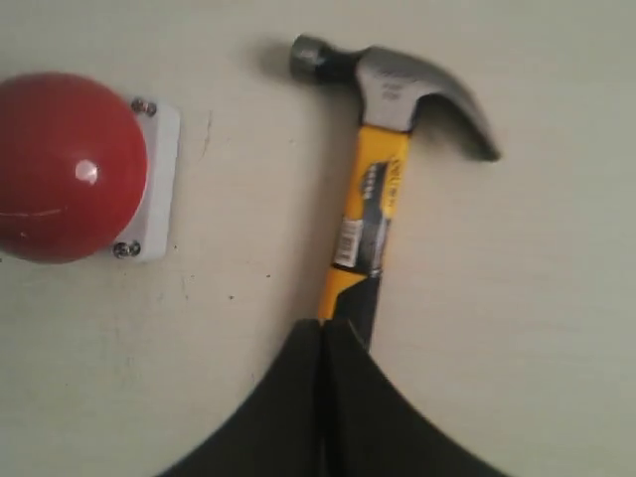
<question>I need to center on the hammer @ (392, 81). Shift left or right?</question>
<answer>Right</answer>
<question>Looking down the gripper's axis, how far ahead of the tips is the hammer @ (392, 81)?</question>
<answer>13.5cm</answer>
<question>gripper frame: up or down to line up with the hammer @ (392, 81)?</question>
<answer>Up</answer>
